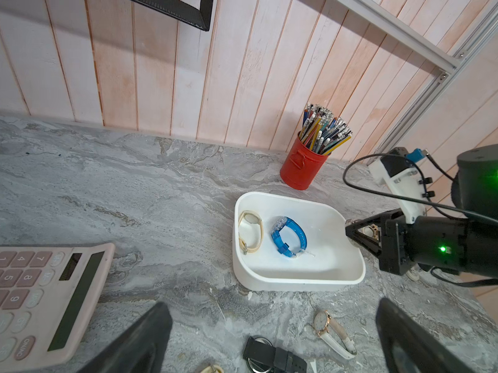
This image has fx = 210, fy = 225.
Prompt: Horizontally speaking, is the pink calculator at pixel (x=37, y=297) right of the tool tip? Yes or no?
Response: No

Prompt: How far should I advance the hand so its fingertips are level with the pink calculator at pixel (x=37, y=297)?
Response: 3.5 inches

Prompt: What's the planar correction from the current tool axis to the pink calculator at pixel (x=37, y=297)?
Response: 9.9 inches to the left, 4.3 inches down

